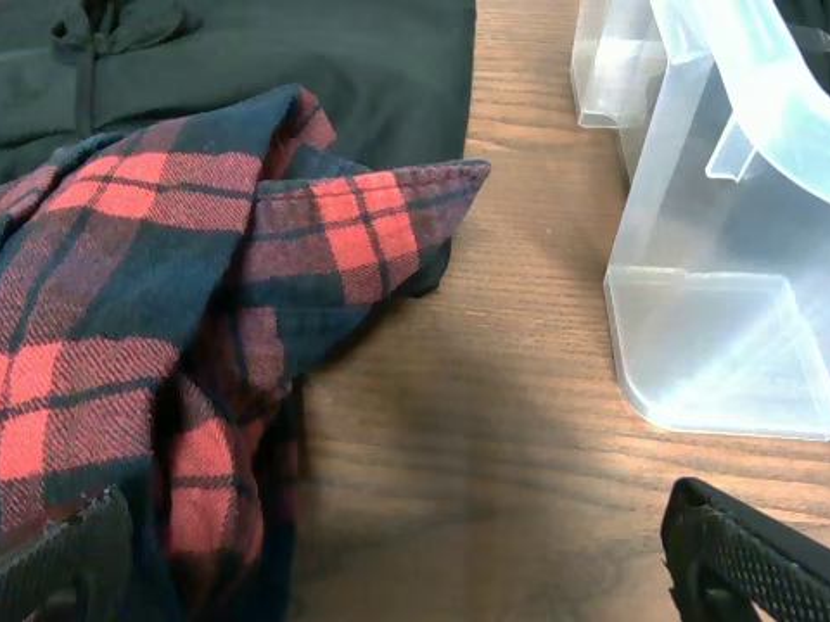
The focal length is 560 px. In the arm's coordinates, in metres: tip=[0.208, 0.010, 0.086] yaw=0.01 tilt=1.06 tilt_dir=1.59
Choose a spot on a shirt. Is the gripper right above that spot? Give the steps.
Shirt: at (54, 346)
Where the gripper would land: (383, 597)
Gap right in the image ≈ -0.070 m
Gap up in the image ≈ 0.035 m
Image right, in the arm's axes = (cos(yaw), sin(yaw)) = (cos(0.01), sin(0.01)) = (1.000, 0.010)
Image up, in the arm's axes = (-sin(yaw), cos(yaw)) = (-0.010, 1.000)
Move = gap right * image right + gap up * image up = -0.070 * (1.000, 0.010) + 0.035 * (-0.010, 1.000) = (-0.070, 0.034) m
New position = tip + move = (0.208, 0.010) + (-0.070, 0.034) = (0.138, 0.044) m
Length of the move = sqrt((-0.070)^2 + 0.034^2) = 0.078 m
Lined up (within 0.02 m)? 0.078 >= 0.02, so no
